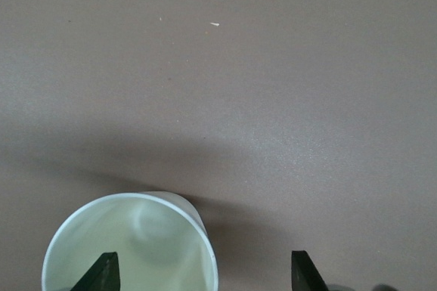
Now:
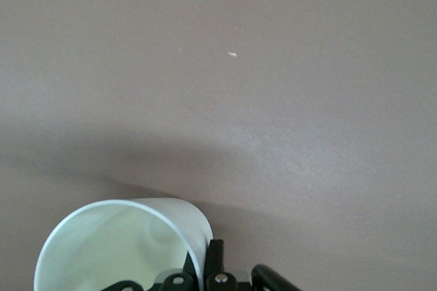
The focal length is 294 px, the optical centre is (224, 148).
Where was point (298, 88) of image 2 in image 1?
[283, 60]
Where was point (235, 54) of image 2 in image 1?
[219, 24]
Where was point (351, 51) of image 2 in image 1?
[340, 22]
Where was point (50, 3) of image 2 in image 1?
out of view
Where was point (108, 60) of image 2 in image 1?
[84, 28]
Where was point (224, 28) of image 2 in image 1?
out of view
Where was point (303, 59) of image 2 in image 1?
[289, 29]
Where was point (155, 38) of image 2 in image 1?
[133, 5]
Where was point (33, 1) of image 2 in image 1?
out of view
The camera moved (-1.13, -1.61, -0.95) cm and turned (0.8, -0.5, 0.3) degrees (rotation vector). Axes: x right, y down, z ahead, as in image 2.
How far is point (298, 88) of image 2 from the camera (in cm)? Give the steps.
In image 1: (283, 60)
Lens distortion: small
With the camera's turn undone = (283, 60) rotated by (-0.8, 0.5, -0.3) degrees = (285, 64)
Disparity in y = 64 - 88 = -24 px
Pixels from centre = 64 - 148 = -84 px
Depth = (focal length * move down - pixels from centre * move ahead) / disparity = (294 * (-1.61) - (-84) * (-0.95)) / (-24) = (-473.34 - 79.8) / (-24) = -553.14 / (-24) = 23.0 cm
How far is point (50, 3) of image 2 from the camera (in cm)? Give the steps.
In image 1: out of view, so can't triangulate
Depth: about 21.8 cm
